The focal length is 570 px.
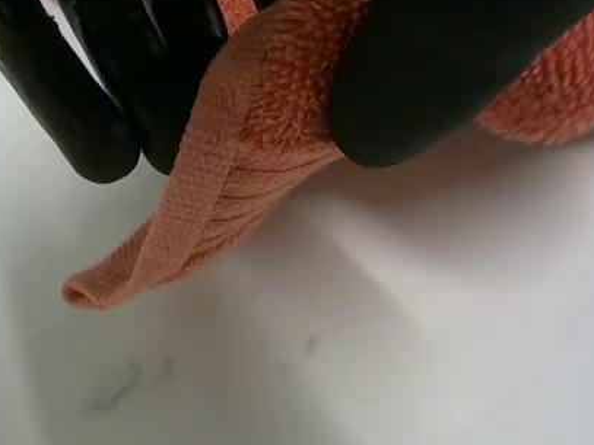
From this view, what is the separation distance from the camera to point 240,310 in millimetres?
170

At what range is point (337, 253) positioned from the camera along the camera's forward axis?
6.94 inches

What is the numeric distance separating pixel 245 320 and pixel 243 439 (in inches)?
1.31

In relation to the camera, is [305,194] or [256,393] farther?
[305,194]

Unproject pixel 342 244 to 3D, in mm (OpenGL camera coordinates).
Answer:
(13, -6, -178)

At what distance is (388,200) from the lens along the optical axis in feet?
0.607

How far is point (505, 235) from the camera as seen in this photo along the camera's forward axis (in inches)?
6.77

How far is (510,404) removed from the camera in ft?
0.477

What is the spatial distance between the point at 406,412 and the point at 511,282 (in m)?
0.047

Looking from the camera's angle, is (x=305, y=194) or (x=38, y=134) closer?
(x=305, y=194)

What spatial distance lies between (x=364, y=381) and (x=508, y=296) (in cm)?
4.6

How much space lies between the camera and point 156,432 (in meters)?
0.152

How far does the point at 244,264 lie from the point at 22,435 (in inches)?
3.11

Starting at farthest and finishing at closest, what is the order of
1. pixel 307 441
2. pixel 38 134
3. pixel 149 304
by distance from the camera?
pixel 38 134
pixel 149 304
pixel 307 441

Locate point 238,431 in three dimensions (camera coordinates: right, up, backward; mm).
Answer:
(-15, -53, -150)

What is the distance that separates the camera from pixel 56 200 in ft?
0.682

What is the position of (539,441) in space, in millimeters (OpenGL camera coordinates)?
(55, -50, -140)

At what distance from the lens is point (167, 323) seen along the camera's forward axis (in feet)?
0.560

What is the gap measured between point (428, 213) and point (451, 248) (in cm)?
1.4

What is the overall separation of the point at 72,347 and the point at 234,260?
0.056 metres

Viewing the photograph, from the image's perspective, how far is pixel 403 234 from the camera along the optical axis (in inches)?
6.96

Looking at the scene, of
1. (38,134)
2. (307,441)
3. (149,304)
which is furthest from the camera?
(38,134)
